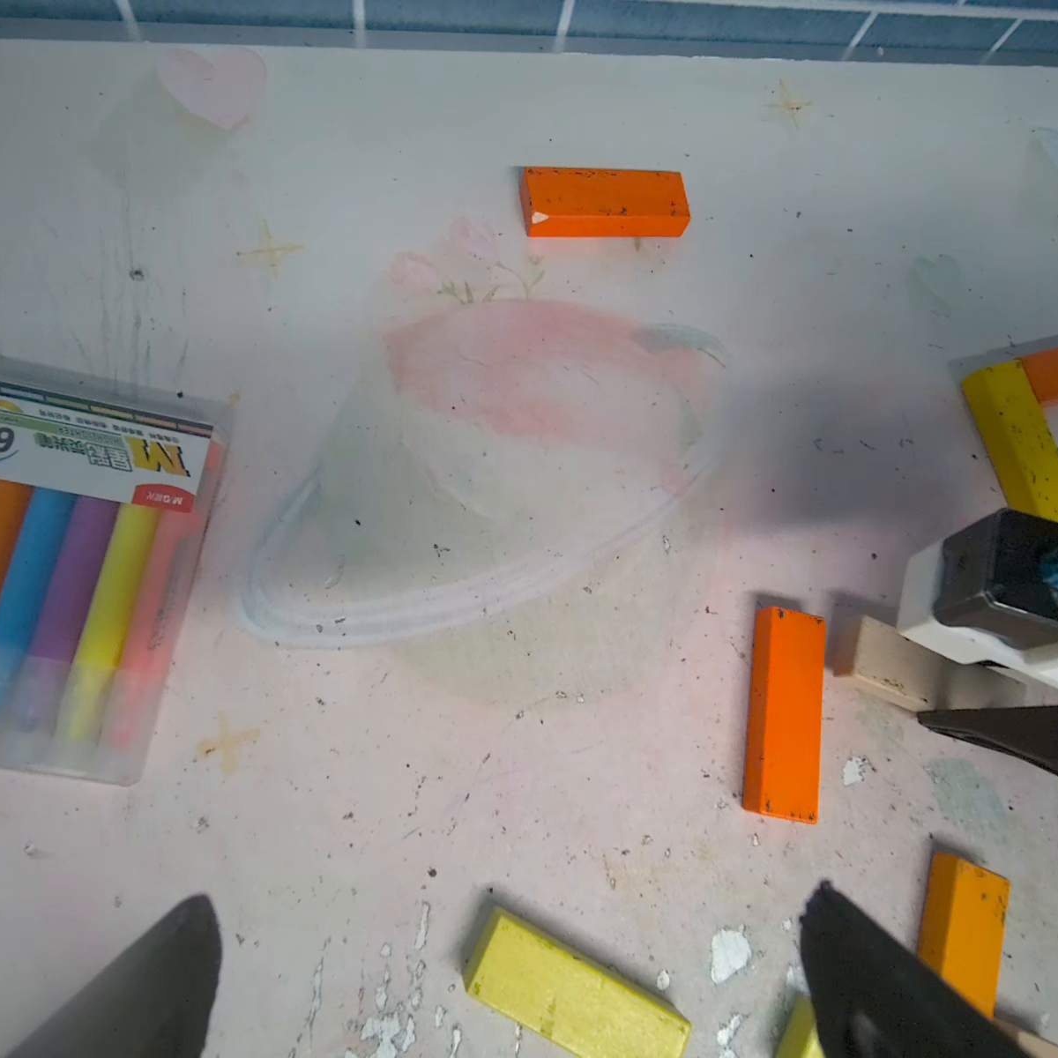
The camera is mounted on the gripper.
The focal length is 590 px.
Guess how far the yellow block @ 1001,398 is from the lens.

329 millimeters

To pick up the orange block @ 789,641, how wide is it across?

33 millimeters

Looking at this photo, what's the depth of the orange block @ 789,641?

278 millimeters

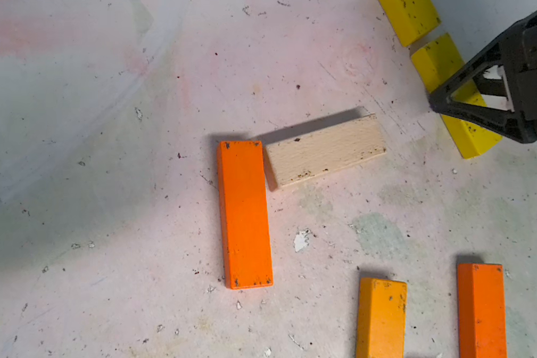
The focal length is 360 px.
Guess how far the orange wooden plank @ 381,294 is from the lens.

244 millimeters

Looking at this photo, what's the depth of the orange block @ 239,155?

229 millimeters

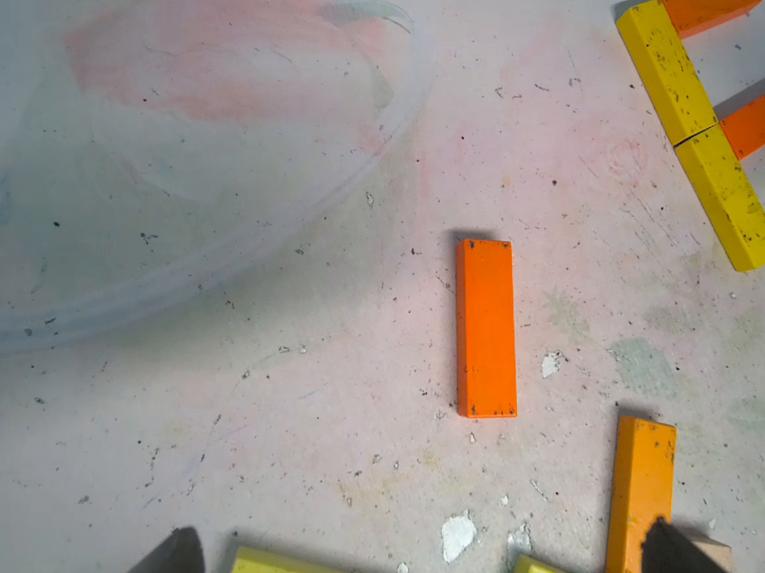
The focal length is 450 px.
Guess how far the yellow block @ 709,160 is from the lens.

289 millimeters

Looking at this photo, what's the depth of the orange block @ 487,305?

238 millimeters

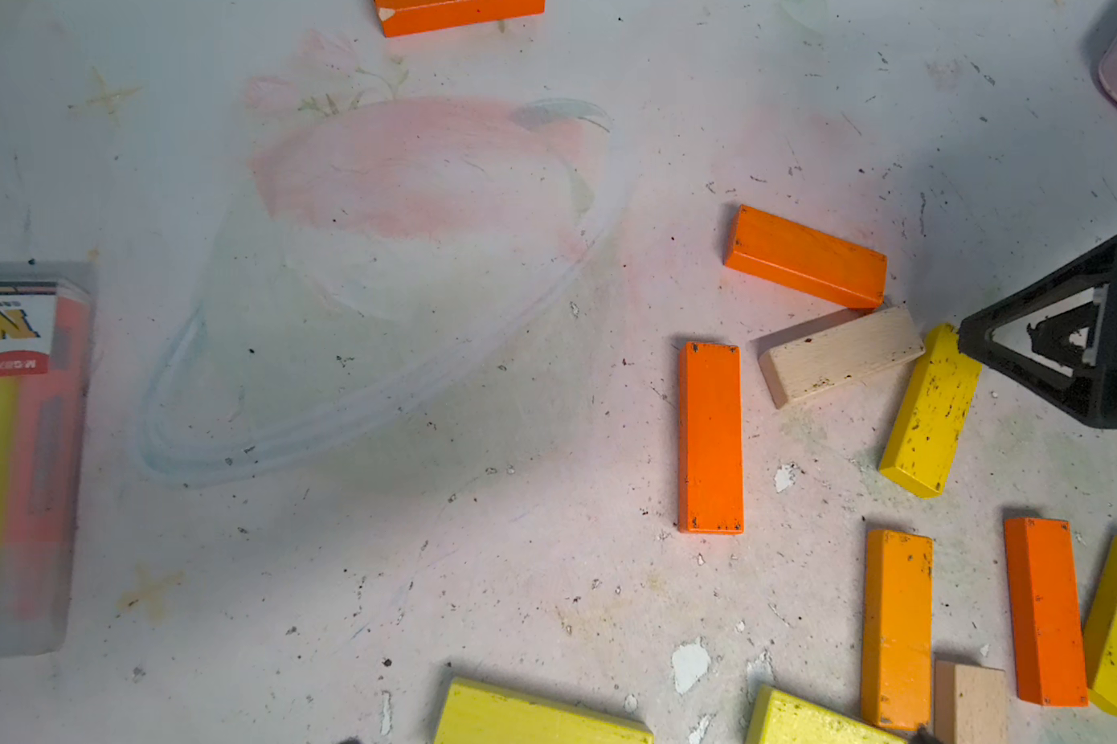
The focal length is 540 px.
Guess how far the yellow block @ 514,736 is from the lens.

223 millimeters

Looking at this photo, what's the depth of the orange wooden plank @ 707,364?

268 millimeters

